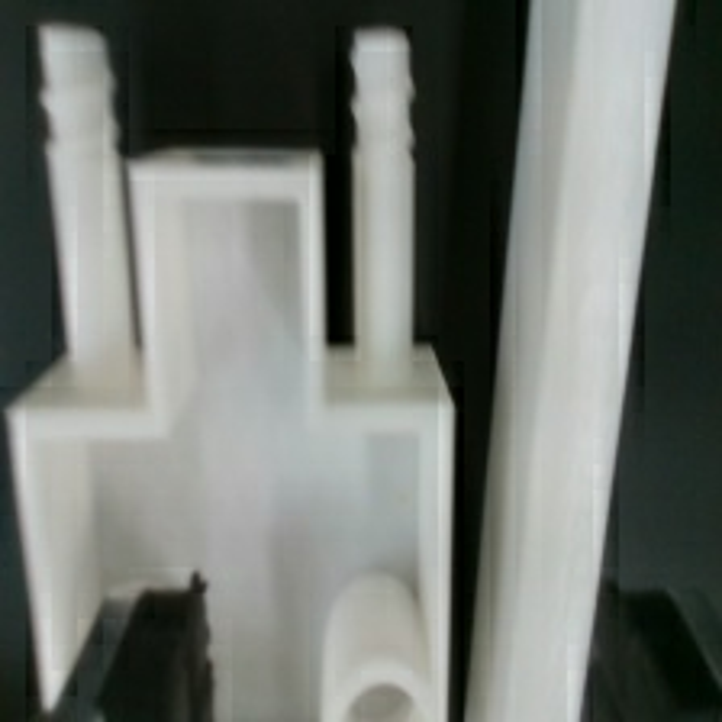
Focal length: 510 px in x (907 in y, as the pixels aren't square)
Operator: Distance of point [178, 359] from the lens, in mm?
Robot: 132 millimeters
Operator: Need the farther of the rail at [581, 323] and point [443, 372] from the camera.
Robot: point [443, 372]
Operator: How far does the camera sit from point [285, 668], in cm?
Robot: 16.1 centimeters
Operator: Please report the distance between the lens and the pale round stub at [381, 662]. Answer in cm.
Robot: 13.5 centimeters
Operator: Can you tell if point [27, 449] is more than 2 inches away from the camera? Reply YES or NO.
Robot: YES
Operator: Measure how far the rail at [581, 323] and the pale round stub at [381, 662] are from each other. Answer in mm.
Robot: 70 millimeters
